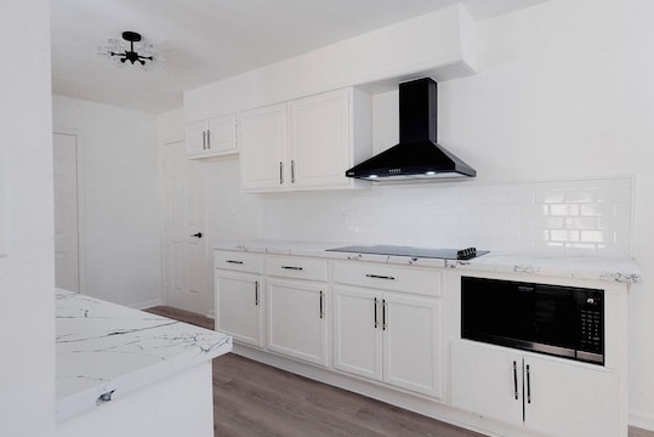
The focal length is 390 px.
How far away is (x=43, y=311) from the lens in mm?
472

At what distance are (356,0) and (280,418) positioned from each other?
8.41 ft

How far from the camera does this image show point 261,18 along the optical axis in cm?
255

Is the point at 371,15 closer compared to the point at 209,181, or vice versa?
the point at 371,15

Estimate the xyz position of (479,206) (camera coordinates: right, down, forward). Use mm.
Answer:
(1048, -80, 2733)

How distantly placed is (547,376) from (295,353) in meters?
1.64

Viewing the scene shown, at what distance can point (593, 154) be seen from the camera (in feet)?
7.84

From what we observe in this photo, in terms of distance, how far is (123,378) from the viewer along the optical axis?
0.68m

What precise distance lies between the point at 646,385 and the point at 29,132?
3.02m

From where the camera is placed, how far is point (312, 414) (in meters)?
2.43

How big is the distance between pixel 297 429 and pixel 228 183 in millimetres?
2721

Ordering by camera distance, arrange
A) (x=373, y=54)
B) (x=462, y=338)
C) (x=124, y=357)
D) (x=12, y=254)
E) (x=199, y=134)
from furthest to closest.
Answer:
1. (x=199, y=134)
2. (x=373, y=54)
3. (x=462, y=338)
4. (x=124, y=357)
5. (x=12, y=254)

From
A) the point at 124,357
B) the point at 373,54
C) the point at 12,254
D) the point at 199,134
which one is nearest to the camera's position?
the point at 12,254

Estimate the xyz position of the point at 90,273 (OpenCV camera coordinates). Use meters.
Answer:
(-2.67, 0.62, 4.31)

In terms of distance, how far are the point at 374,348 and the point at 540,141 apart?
1.70m

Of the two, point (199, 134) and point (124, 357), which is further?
point (199, 134)

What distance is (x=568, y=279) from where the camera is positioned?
1.97 meters

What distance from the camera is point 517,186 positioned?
2602 millimetres

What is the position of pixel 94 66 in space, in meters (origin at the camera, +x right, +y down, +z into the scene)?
(-2.01, -1.31, 3.29)

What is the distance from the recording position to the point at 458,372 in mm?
2263

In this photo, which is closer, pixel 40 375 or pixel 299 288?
pixel 40 375

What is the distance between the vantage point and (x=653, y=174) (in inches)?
88.6

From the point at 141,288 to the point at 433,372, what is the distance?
385 centimetres
